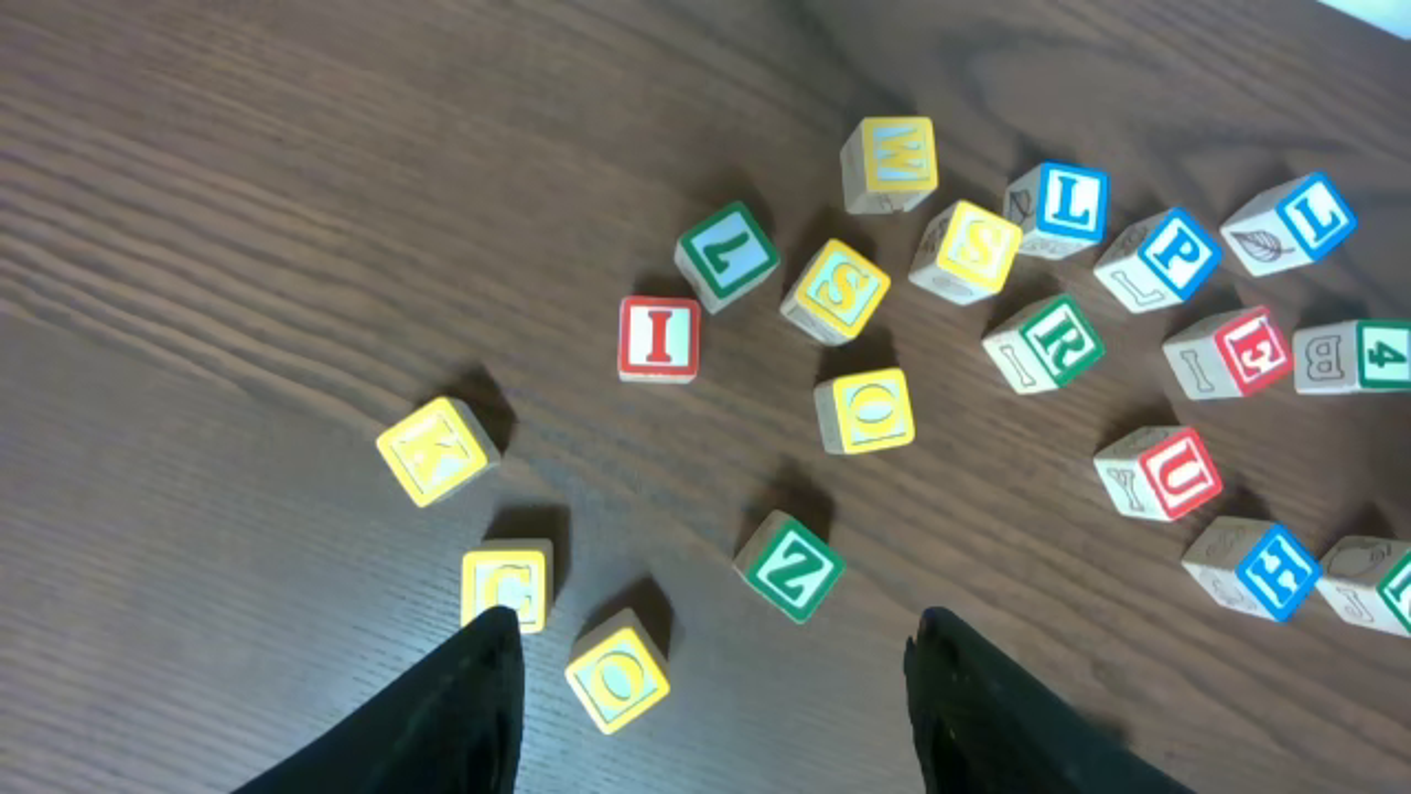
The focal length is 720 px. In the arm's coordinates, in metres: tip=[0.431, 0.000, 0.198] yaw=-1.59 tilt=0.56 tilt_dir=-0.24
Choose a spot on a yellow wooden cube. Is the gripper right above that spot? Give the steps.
Yellow wooden cube: at (614, 671)
Where the gripper would land: (640, 522)
Error right in the picture ≈ -0.010 m
Error up in the picture ≈ -0.052 m
Picture right, in the arm's axes = (cos(yaw), sin(yaw)) = (cos(-1.59), sin(-1.59)) = (-0.019, -1.000)
Picture up, in the arm's axes = (-sin(yaw), cos(yaw)) = (1.000, -0.019)
Move = error right × picture right + error up × picture up = -0.010 × (-0.019, -1.000) + (-0.052) × (1.000, -0.019) = (-0.052, 0.011) m
New position = tip + move = (0.431, 0.000) + (-0.052, 0.011) = (0.379, 0.011) m
Length of the move = √((-0.052)² + 0.011²) = 0.053 m
Lined up (within 0.02 m)? 0.053 ≥ 0.02, so no
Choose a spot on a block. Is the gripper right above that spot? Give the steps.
Block: at (841, 287)
Where the gripper would land: (640, 522)
Error right in the picture ≈ 0.075 m
Error up in the picture ≈ 0.093 m
Picture right, in the arm's axes = (cos(yaw), sin(yaw)) = (cos(-1.59), sin(-1.59)) = (-0.019, -1.000)
Picture up, in the arm's axes = (-sin(yaw), cos(yaw)) = (1.000, -0.019)
Move = error right × picture right + error up × picture up = 0.075 × (-0.019, -1.000) + 0.093 × (1.000, -0.019) = (0.092, -0.077) m
New position = tip + move = (0.431, 0.000) + (0.092, -0.077) = (0.523, -0.077) m
Length of the move = √(0.092² + (-0.077)²) = 0.120 m
Lined up (within 0.02 m)? 0.120 ≥ 0.02, so no
